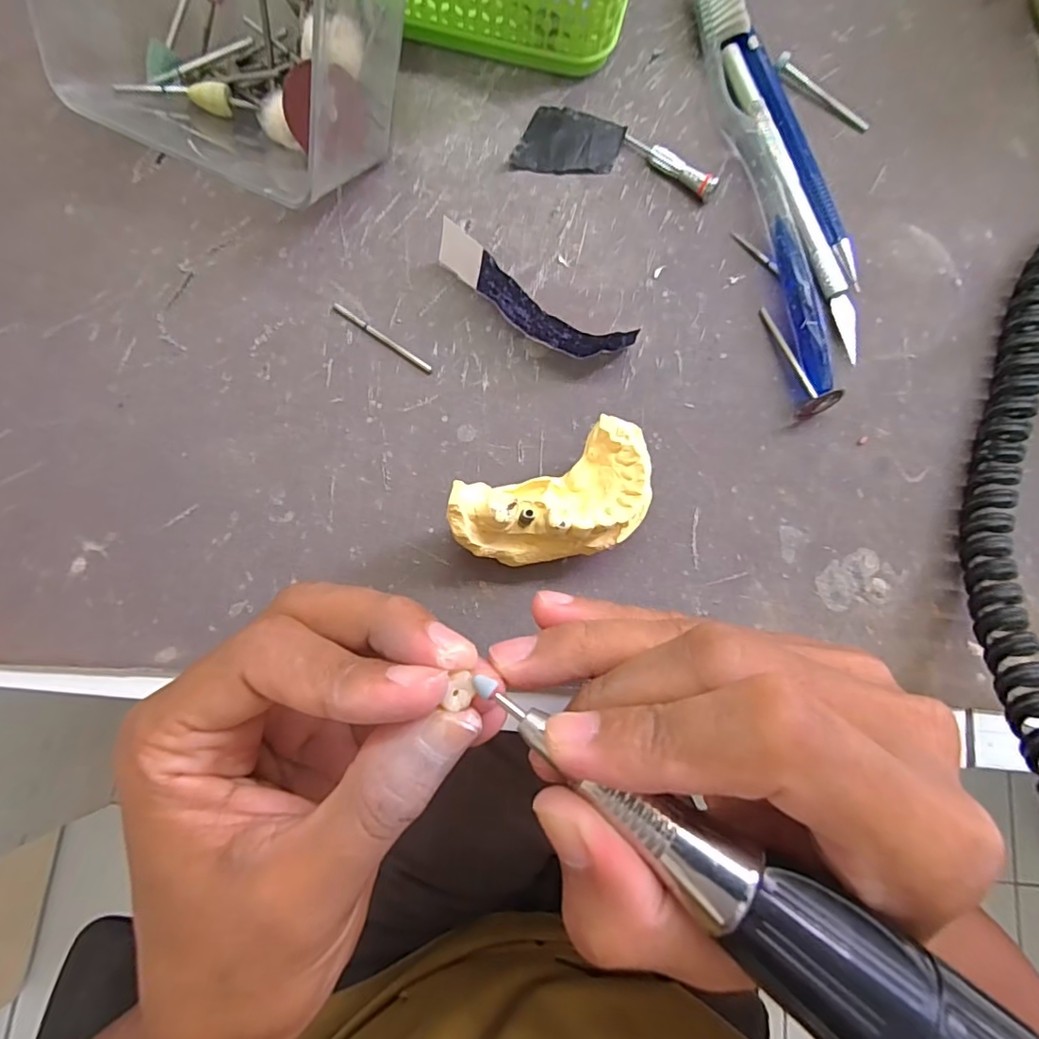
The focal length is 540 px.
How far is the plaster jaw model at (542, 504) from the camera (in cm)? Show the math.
Opposite edges: (457, 542), (650, 456)
True size across the view ~ 7.0 cm
Size in pixels = sqrt((650 - 457)**2 + (542 - 456)**2) = 211 px
Depth = focal length * true size / size in pixels = 540 * 7.0 / 211 = 17.9 cm
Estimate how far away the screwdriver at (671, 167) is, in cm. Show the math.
Opposite edges: (624, 138), (714, 192)
True size across the view ~ 4.2 cm
Size in pixels = sqrt((714 - 624)**2 + (192 - 138)**2) = 105 px
Depth = focal length * true size / size in pixels = 540 * 4.2 / 105 = 21.6 cm
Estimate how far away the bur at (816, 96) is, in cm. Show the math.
Opposite edges: (776, 58), (862, 133)
True size across the view ~ 4.7 cm
Size in pixels = sqrt((862 - 776)**2 + (133 - 58)**2) = 114 px
Depth = focal length * true size / size in pixels = 540 * 4.7 / 114 = 22.3 cm
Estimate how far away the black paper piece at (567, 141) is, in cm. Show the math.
Opposite edges: (522, 135), (621, 148)
True size across the view ~ 4.0 cm
Size in pixels = sqrt((621 - 522)**2 + (148 - 135)**2) = 100 px
Depth = focal length * true size / size in pixels = 540 * 4.0 / 100 = 21.6 cm
